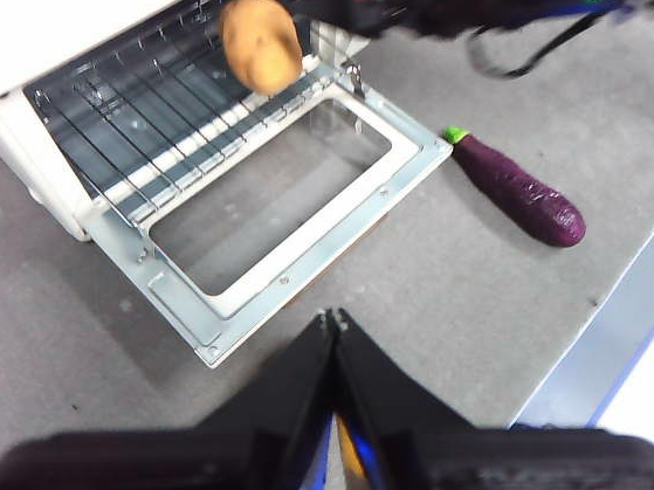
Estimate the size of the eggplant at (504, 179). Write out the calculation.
Actual span ≈ 16.6 cm
Endpoints: (446, 131), (578, 241)
Span in pixels = √((578 − 446)² + (241 − 131)²) = 172 px
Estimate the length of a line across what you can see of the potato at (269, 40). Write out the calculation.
Actual span ≈ 5.9 cm
Endpoints: (226, 54), (296, 33)
Span in pixels = √((296 − 226)² + (54 − 33)²) = 73 px
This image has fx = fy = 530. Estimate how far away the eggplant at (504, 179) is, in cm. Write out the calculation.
Depth = focal length × actual span ÷ span in pixels = 530 × 16.6 ÷ 172 = 51.2 cm
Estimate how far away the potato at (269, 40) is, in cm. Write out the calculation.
Depth = focal length × actual span ÷ span in pixels = 530 × 5.9 ÷ 73 = 42.8 cm
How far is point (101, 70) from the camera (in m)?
0.525
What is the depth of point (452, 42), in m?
0.638
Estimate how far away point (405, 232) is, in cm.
50.2
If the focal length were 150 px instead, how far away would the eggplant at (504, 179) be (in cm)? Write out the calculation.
Depth = focal length × actual span ÷ span in pixels = 150 × 16.6 ÷ 172 = 14.5 cm
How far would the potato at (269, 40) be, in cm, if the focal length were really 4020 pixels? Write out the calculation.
Depth = focal length × actual span ÷ span in pixels = 4020 × 5.9 ÷ 73 = 324.9 cm
